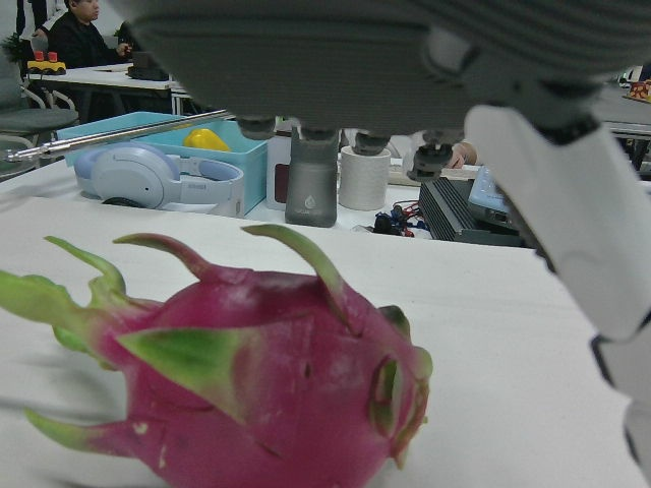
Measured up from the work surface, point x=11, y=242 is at 0.000 meters.
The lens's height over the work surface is 0.195 meters.
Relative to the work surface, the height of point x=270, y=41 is 0.192 meters.
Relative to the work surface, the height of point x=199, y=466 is 0.047 meters.
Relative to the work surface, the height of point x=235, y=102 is 0.180 meters.
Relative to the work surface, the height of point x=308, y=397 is 0.075 meters.
